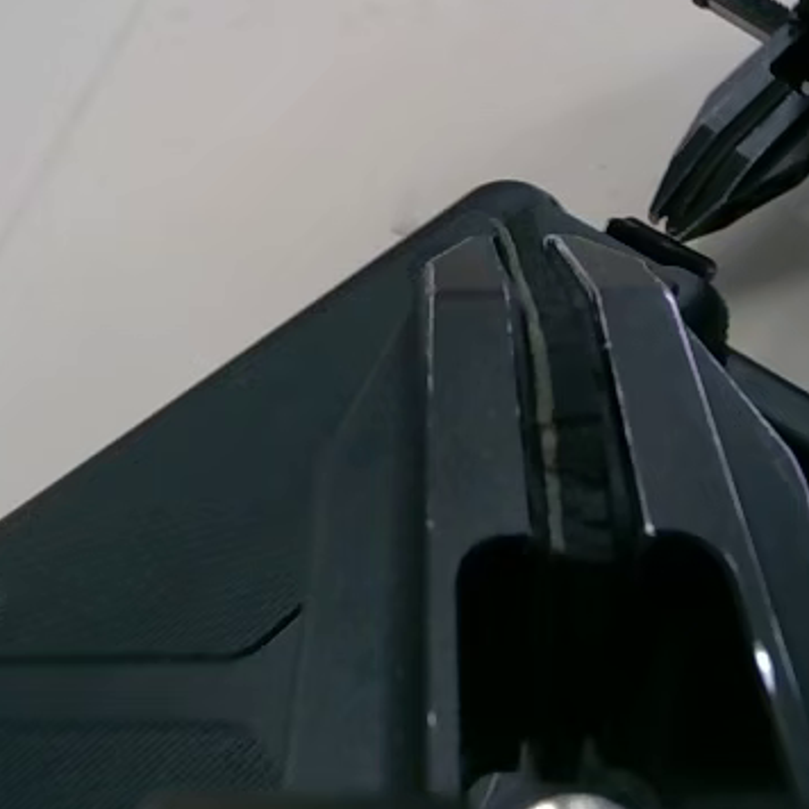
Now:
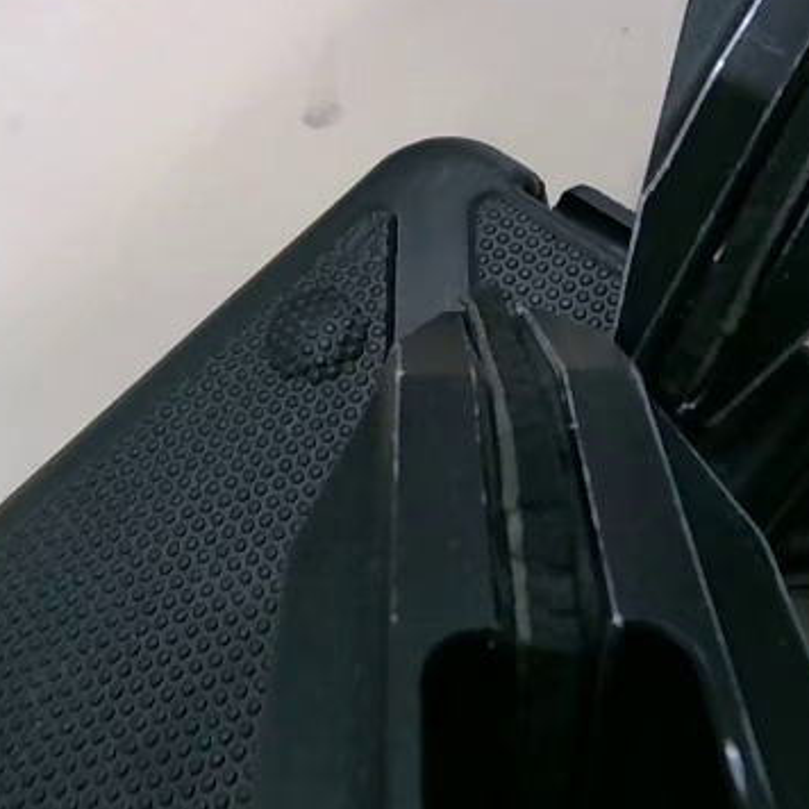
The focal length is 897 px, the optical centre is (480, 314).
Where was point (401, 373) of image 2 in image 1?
on the gripper
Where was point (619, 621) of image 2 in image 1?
on the gripper
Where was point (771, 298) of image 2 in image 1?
moved
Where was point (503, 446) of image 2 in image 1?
on the gripper
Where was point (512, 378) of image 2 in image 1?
on the gripper
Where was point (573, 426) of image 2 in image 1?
on the gripper
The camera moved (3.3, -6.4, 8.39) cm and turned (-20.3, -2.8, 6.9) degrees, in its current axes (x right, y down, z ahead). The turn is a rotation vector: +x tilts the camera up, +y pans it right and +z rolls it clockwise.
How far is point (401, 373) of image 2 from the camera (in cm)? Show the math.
In image 1: it moves with the camera, so can't triangulate
Depth ≈ 7.4 cm
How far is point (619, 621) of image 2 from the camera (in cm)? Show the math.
In image 1: it moves with the camera, so can't triangulate
Depth ≈ 5.5 cm
